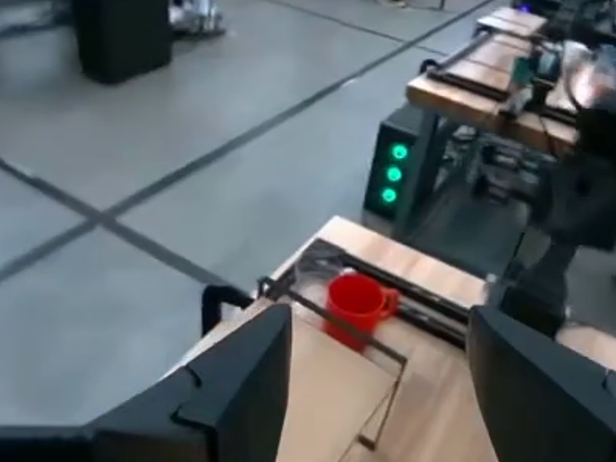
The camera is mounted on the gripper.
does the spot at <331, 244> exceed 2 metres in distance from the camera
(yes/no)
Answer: no
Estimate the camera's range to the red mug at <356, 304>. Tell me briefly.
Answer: About 0.7 metres from the camera.
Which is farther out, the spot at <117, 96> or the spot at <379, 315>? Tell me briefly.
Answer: I think the spot at <117, 96>.
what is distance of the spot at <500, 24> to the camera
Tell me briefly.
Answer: About 2.2 metres from the camera.
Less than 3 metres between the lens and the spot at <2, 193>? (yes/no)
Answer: yes
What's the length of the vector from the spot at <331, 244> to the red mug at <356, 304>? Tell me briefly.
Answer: Close to 0.2 metres.
